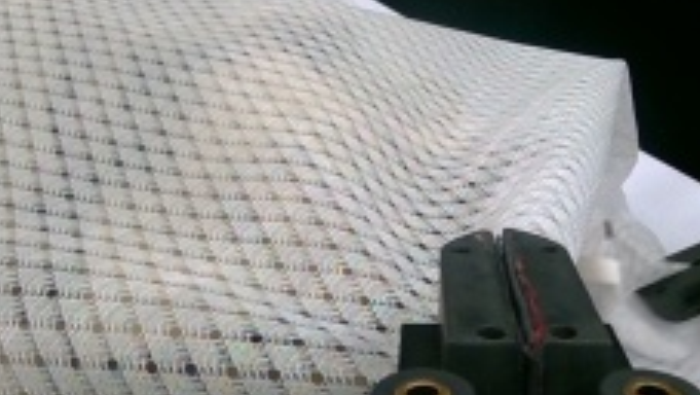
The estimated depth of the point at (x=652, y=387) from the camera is 2.7 inches.
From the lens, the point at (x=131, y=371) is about 4.9 inches away.
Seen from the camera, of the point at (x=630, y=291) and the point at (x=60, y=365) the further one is the point at (x=630, y=291).
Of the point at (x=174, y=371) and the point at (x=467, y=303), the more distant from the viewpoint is the point at (x=174, y=371).
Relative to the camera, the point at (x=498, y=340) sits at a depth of 3.2 inches.
